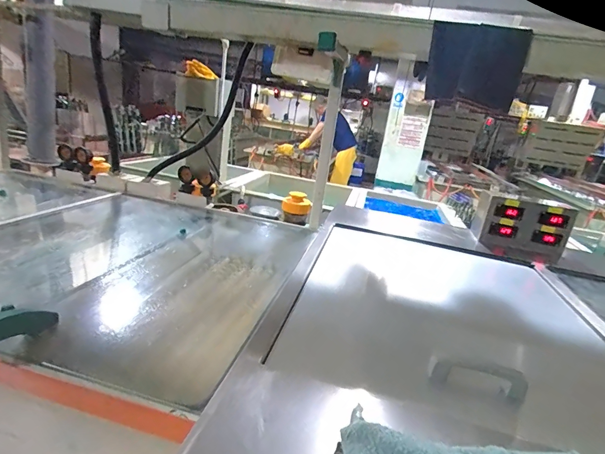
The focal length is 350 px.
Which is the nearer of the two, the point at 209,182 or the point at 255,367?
the point at 255,367

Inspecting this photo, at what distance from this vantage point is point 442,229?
4.851 feet

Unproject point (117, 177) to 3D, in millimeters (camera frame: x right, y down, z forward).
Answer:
(-762, -203, 1439)

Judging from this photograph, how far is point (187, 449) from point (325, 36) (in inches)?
42.32

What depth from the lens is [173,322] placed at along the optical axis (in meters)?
0.813

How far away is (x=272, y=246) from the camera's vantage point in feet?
4.524

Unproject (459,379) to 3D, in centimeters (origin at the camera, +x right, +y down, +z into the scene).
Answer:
(26.6, 26.0, 59.5)

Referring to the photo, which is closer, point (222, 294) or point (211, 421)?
point (211, 421)

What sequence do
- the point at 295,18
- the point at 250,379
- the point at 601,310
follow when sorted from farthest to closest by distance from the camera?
the point at 295,18 > the point at 601,310 > the point at 250,379

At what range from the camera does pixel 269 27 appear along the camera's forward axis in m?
1.196

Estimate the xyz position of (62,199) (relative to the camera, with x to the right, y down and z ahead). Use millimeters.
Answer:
(-922, -104, 1346)

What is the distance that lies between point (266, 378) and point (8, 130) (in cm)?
265.3

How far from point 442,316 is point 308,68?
1.055 m

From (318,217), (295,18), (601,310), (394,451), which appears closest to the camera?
(394,451)

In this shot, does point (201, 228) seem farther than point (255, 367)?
Yes

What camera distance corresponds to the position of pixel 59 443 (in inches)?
22.15

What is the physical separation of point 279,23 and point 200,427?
3.963 ft

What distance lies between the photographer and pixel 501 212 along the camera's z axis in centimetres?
131.7

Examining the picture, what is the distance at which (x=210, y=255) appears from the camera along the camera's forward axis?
134.7cm

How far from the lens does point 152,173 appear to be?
1.523m

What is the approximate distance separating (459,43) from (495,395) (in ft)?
3.212

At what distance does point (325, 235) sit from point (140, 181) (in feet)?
2.841

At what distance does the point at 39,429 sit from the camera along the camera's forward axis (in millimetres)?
574
